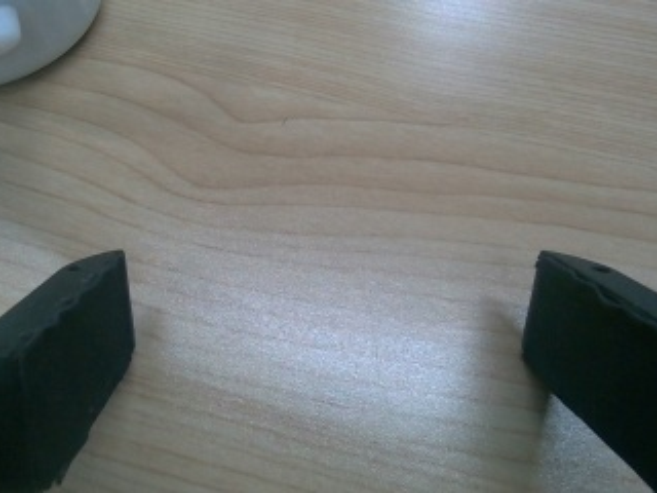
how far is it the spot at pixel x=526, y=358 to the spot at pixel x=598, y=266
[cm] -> 3.1
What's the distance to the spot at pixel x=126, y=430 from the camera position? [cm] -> 9.1
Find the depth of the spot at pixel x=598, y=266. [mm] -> 83
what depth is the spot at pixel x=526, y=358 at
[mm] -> 104
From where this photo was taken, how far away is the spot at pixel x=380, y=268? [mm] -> 113
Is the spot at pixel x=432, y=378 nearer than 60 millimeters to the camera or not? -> No.
